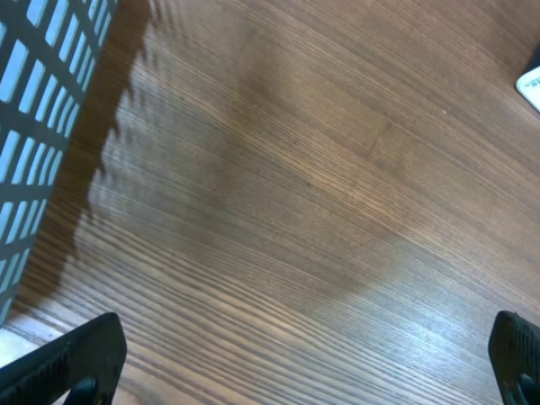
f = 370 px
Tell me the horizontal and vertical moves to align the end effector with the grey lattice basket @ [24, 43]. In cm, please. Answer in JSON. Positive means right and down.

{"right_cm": -12.4, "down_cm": -6.6}

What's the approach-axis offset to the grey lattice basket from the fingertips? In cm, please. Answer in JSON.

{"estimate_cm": 10.1}

